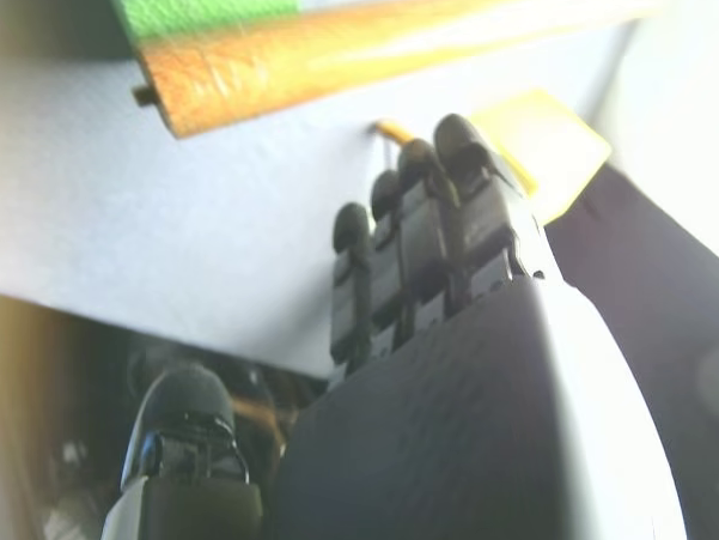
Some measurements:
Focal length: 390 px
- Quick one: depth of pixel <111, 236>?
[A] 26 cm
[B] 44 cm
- A
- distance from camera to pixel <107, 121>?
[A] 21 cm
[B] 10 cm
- A
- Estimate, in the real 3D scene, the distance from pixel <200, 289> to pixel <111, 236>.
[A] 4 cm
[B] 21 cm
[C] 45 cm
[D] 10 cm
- D
